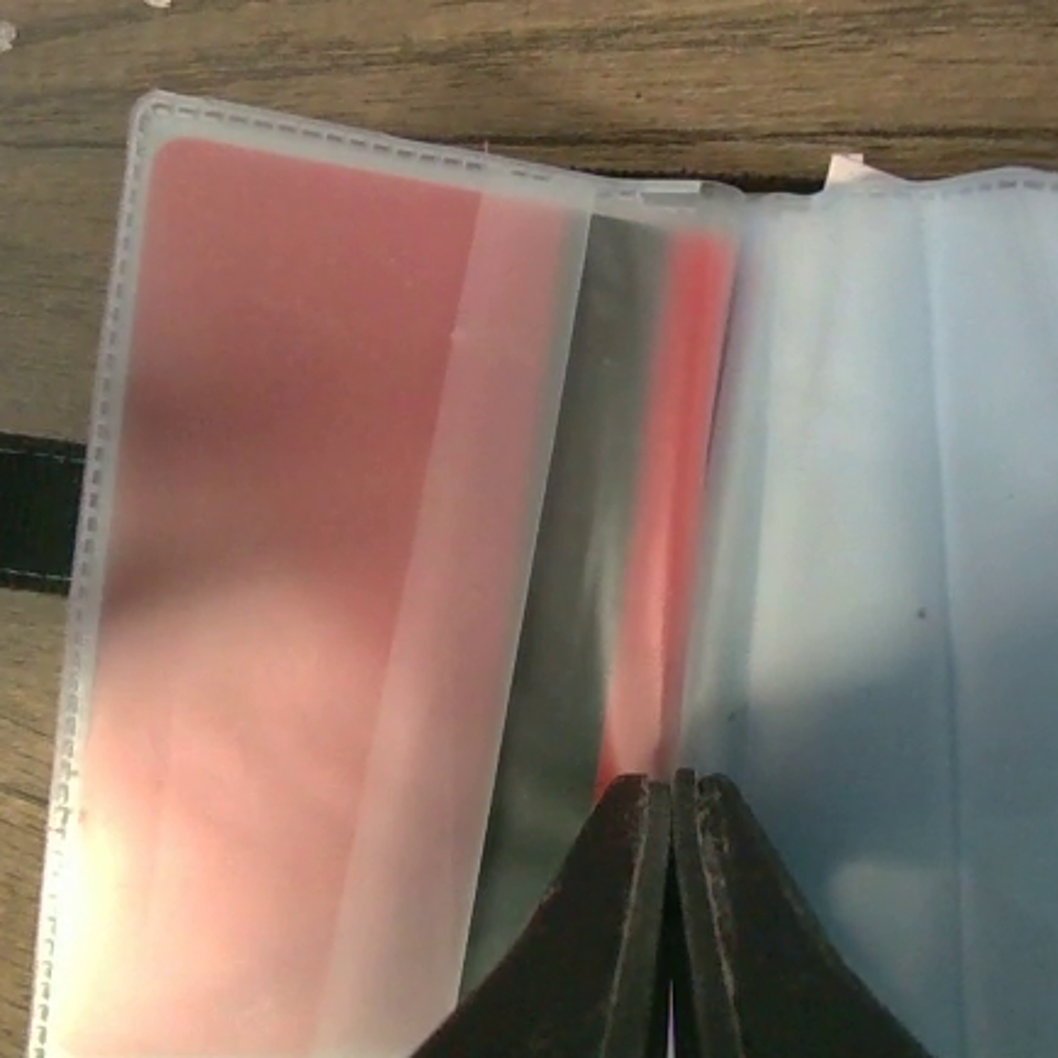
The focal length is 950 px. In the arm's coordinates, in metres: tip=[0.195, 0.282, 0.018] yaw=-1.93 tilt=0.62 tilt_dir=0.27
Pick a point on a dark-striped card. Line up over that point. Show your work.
Dark-striped card: at (578, 564)
Going straight down, the gripper lands at: (693, 821)
Error right in the image ≈ -0.012 m
Error up in the image ≈ 0.027 m
Image right, in the arm's axes = (cos(yaw), sin(yaw)) = (cos(-1.93), sin(-1.93)) = (-0.352, -0.936)
Image up, in the arm's axes = (-sin(yaw), cos(yaw)) = (0.936, -0.352)
Move = error right · image right + error up · image up = -0.012 · (-0.352, -0.936) + 0.027 · (0.936, -0.352) = (0.029, 0.002) m
New position = tip + move = (0.195, 0.282) + (0.029, 0.002) = (0.224, 0.284) m
Length of the move = √(0.029² + 0.002²) = 0.029 m
Lined up to begin with (within 0.02 m)? 0.029 ≥ 0.02, so no
